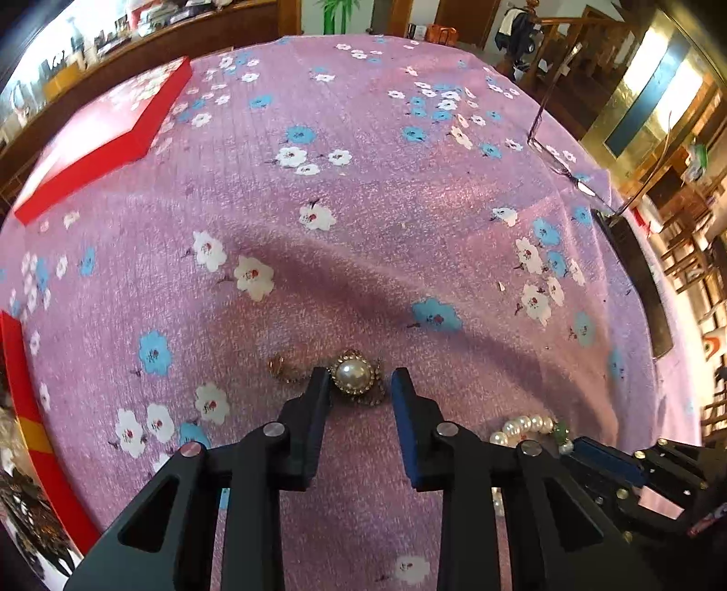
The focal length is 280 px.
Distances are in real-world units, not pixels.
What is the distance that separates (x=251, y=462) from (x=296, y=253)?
109mm

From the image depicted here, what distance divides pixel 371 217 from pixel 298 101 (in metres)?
0.167

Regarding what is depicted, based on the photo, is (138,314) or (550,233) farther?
(550,233)

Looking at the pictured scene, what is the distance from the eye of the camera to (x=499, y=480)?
0.209 feet

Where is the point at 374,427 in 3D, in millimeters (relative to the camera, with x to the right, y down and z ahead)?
(6, 56, 119)

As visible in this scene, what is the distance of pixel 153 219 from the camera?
149mm

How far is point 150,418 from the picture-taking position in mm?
106

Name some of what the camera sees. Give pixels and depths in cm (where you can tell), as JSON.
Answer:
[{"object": "red box lid", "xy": [105, 136]}, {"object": "big pearl", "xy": [356, 376], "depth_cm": 12.3}]

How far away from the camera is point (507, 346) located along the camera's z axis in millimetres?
139

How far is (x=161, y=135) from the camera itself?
0.188 meters

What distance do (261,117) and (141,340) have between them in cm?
20.9

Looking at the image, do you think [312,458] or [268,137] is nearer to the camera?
[312,458]

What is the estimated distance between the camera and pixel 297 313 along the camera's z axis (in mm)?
137

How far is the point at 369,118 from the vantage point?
20.8 centimetres

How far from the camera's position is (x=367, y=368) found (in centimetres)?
12.6

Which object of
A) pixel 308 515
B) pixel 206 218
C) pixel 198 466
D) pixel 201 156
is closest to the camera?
pixel 198 466

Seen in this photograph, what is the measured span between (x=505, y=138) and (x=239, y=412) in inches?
12.78

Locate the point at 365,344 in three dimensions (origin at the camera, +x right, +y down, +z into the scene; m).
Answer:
(0.002, 0.020, 0.134)
